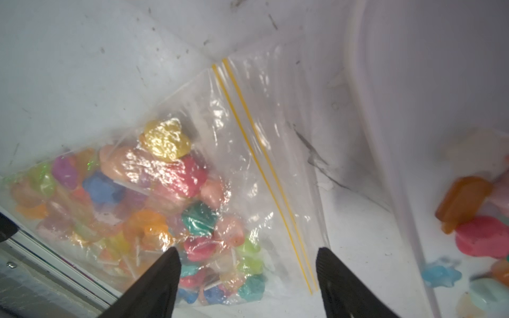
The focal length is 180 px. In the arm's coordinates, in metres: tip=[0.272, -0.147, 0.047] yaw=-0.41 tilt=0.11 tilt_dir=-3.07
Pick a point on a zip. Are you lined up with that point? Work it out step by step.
Zip: at (261, 170)
Where the gripper would land: (254, 215)
Offset right in the picture: about 0.004 m
Offset up in the picture: about 0.034 m
Picture right, in the arm's axes = (cos(yaw), sin(yaw)) = (cos(-0.41), sin(-0.41)) = (0.917, -0.399)
Picture up, in the arm's axes = (-sin(yaw), cos(yaw)) = (0.399, 0.917)
Move = offset right * picture right + offset up * picture up = 0.004 * (0.917, -0.399) + 0.034 * (0.399, 0.917) = (0.017, 0.030) m
Target = tip + move = (0.272, -0.147) + (0.017, 0.030) = (0.289, -0.117) m
Length of the move = sqrt(0.017^2 + 0.030^2) = 0.034 m
Lined up (within 0.02 m)? 0.034 >= 0.02, so no
